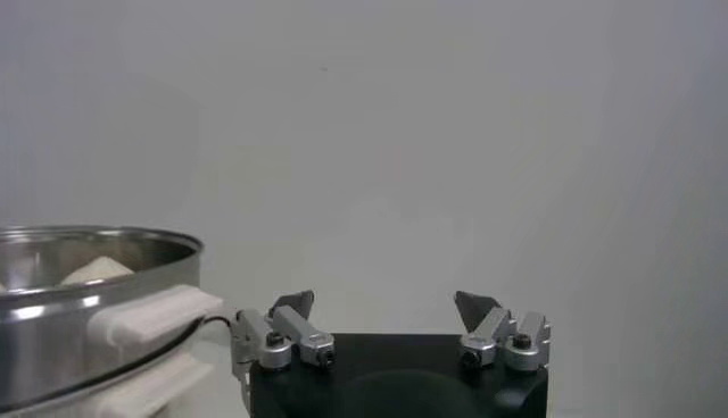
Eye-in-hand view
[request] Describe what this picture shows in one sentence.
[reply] A black and silver robot gripper faces a plain grey wall, with a shiny metal pot with white handles at the left and something pale inside it.
[request] I want to know how far the steamer at (67, 307) is from the camera. I need it in cm.
[reply] 23.7 centimetres
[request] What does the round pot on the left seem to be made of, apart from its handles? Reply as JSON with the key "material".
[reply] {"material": "metal"}
[request] Is the surface at (491, 46) farther from the camera than the surface at (147, 362)?
[reply] yep
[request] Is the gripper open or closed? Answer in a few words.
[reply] It is open.
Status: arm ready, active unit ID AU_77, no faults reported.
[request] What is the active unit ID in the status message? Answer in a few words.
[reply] AU_77
[request] please estimate depth for the surface at (544, 65)
I need it in cm.
[reply] 48.4 centimetres
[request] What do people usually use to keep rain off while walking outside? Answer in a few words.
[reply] An umbrella
